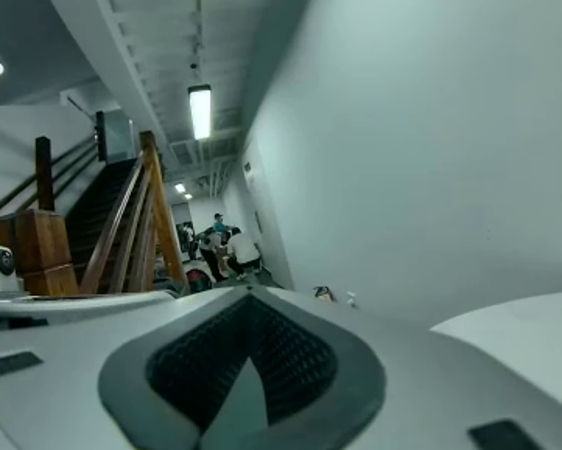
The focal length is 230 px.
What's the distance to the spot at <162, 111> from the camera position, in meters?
The spot at <162, 111> sits about 2.342 meters away.

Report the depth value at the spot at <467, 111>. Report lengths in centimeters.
53.9 centimeters or so.

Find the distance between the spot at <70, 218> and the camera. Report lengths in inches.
94.4 inches or so.

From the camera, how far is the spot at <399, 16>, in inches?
It's roughly 22.4 inches from the lens.

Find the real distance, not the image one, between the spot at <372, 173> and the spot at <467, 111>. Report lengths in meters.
approx 0.525 meters

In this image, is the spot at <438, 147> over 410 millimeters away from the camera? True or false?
true

